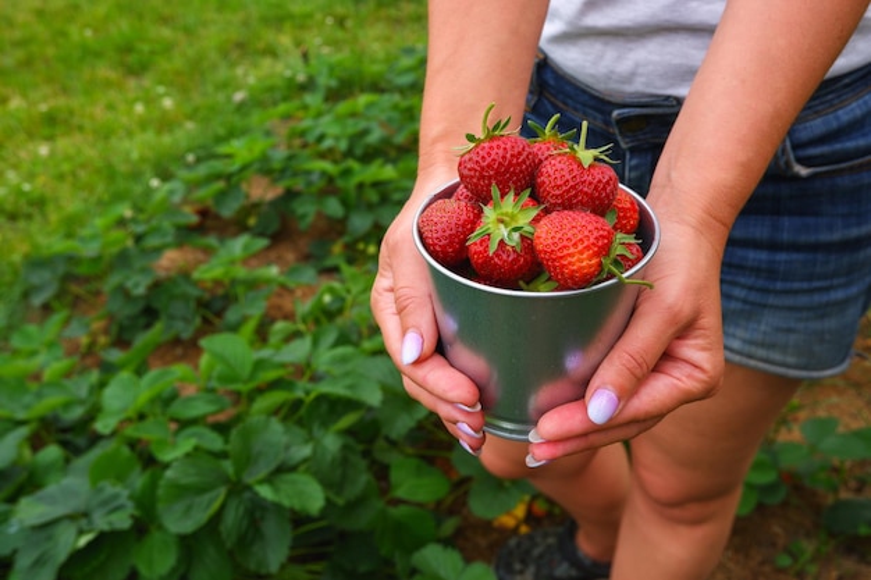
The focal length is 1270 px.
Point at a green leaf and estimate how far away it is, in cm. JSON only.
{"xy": [191, 493], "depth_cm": 97.3}
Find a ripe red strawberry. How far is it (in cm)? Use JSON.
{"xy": [496, 160], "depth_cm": 64.8}
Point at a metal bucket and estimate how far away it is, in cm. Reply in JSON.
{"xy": [530, 334], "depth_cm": 64.2}
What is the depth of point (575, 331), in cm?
64.4
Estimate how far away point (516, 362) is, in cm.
66.3
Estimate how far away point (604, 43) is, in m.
0.825
